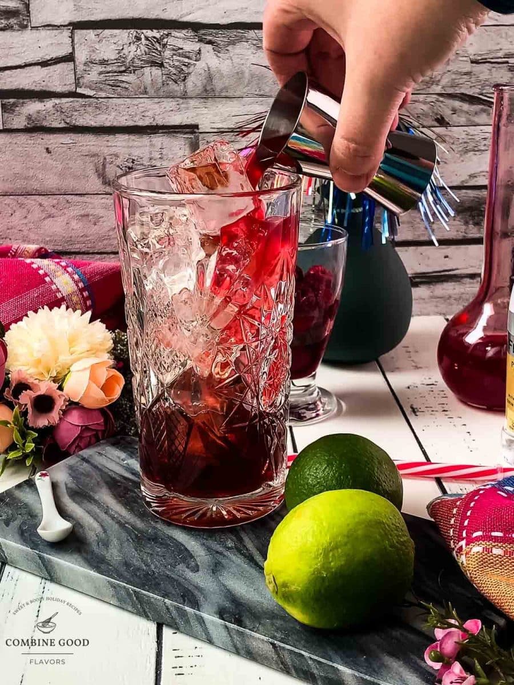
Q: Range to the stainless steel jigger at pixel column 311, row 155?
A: 60.7 centimeters
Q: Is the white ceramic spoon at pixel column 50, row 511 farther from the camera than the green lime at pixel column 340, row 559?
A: yes
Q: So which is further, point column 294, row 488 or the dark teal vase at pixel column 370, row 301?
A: the dark teal vase at pixel column 370, row 301
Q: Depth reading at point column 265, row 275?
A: 57.9 centimeters
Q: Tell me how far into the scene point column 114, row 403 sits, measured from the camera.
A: 70.9 centimeters
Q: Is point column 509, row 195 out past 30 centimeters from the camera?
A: yes
